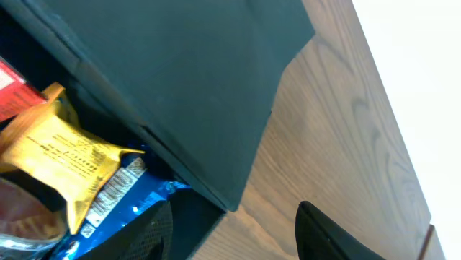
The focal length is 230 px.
A hand reaching in from which edge of the photo is more likely to knock the yellow cracker packet at (x=63, y=155), left or right? Answer: Left.
Suppose the yellow cracker packet at (x=63, y=155) is pushed on its right side, camera view. Does it slide toward the blue packet at (x=135, y=188)? Answer: No.
Which way should the gripper move sideways to bump into the red packet at (x=19, y=97), left or right, from the camera's view? Answer: Left.
If the blue packet at (x=135, y=188) were shoved sideways into the red packet at (x=19, y=97), which side of the blue packet at (x=135, y=188) would take the hit, right or left, as the camera sees it? Answer: Left.
If y coordinates were measured upward from the bottom edge of the photo, which of the blue packet at (x=135, y=188) or the red packet at (x=19, y=97) would have the larger y? Answer: The red packet.
